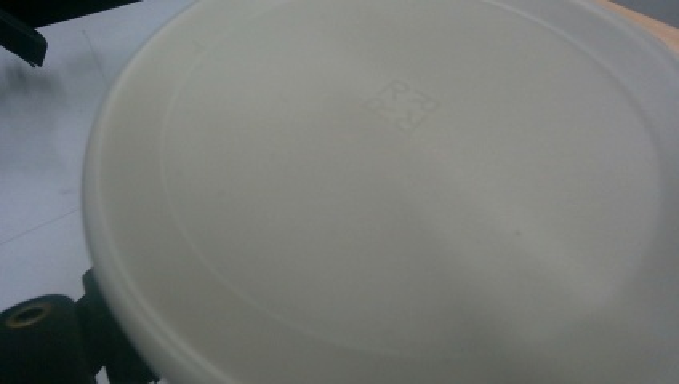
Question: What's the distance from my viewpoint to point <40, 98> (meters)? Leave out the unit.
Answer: 0.285

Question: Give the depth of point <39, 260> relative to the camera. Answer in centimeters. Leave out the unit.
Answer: 19.8

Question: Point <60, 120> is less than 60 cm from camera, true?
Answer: Yes.

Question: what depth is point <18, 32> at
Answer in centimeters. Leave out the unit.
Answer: 25.0

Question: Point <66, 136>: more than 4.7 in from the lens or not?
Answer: Yes.

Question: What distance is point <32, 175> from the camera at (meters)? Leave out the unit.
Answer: 0.236

